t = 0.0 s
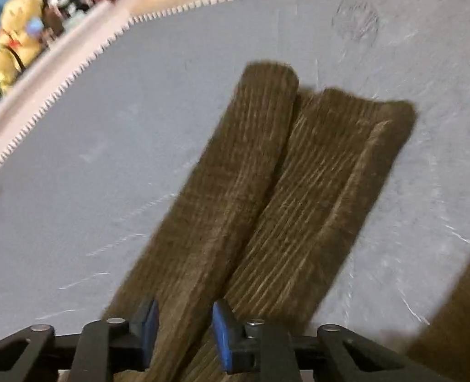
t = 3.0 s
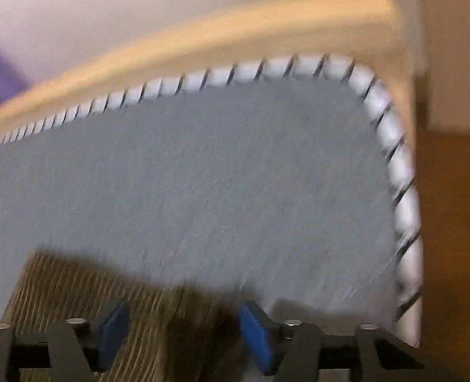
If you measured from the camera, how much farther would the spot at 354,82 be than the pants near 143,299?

Around 3.4 inches.

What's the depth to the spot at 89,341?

Around 3.3 inches.

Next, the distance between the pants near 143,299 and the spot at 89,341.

Around 4.2 inches.

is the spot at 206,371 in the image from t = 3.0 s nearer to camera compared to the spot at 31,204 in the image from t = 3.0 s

Yes.

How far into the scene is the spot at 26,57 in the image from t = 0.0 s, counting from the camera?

Around 40.6 inches.

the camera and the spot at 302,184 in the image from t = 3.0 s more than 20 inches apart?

No.

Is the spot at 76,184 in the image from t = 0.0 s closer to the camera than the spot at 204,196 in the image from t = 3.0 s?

No.

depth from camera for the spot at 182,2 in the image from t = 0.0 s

Around 32.4 inches.

